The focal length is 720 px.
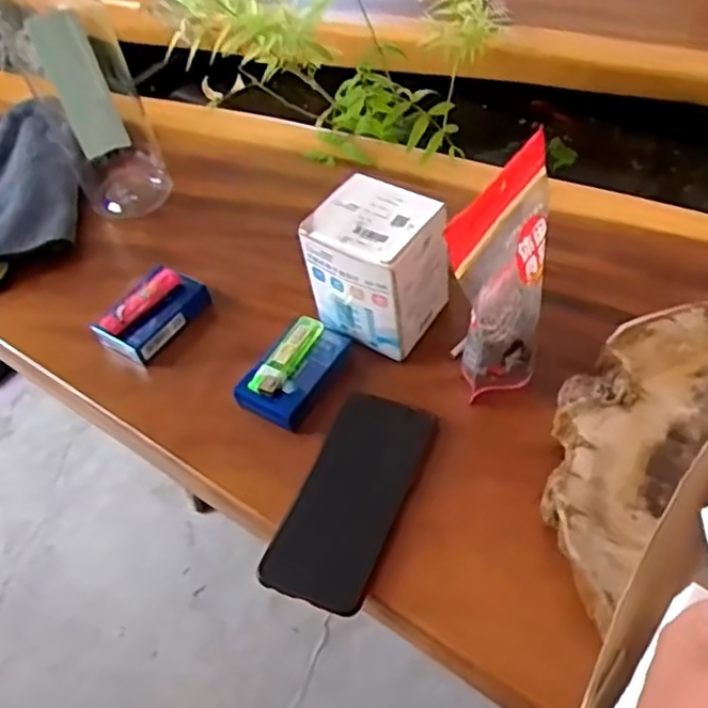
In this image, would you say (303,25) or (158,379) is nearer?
(158,379)

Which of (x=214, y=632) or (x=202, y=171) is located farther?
(x=214, y=632)

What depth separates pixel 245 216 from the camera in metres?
0.912

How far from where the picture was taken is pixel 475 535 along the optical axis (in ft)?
1.664

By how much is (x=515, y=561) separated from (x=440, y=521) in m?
0.059

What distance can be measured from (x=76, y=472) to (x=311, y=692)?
651mm

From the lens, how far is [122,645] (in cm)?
121.8

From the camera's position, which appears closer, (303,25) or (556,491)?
(556,491)

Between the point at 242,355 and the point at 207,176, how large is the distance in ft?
0.938

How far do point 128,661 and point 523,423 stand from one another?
92.6 cm

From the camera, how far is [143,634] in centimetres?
122.8

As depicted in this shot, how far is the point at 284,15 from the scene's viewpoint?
0.732m

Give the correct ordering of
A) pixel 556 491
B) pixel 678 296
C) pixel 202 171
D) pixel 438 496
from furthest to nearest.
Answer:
pixel 202 171
pixel 678 296
pixel 438 496
pixel 556 491

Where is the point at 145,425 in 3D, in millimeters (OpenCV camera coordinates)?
(-172, 59, 616)

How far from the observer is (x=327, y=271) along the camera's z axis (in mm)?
571

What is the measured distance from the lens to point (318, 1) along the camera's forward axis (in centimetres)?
73.8

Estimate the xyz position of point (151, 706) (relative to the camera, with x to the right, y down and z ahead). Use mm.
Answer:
(-319, 558, 1178)

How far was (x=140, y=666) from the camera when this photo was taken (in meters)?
1.206

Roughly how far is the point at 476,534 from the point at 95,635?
0.930m

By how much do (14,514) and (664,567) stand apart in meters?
1.347

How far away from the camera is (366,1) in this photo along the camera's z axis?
1106mm

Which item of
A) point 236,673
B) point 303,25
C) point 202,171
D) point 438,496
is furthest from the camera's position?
point 236,673

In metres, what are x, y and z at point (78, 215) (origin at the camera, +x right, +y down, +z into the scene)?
(-0.291, -0.148, 0.791)
